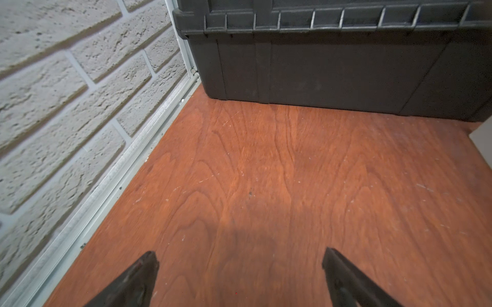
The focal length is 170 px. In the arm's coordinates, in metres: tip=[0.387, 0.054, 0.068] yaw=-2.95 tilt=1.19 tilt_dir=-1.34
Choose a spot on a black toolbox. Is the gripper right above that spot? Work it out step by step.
Black toolbox: at (332, 71)
Spot straight below the gripper: (250, 273)
Offset right in the picture ~ 0.104 m
Offset up in the picture ~ 0.174 m
Picture right, in the arm's axes = (cos(yaw), sin(yaw)) = (cos(-2.95), sin(-2.95)) = (-0.982, -0.190)
Picture up, in the arm's axes = (-sin(yaw), cos(yaw)) = (0.190, -0.982)
Move = offset right * picture right + offset up * picture up = 0.104 * (-0.982, -0.190) + 0.174 * (0.190, -0.982) = (-0.069, -0.191) m
New position = tip + move = (0.387, 0.054) + (-0.069, -0.191) = (0.318, -0.137) m
Distance to move = sqrt((-0.069)**2 + (-0.191)**2) = 0.203 m
Lined up (within 0.02 m)? 0.203 >= 0.02, so no
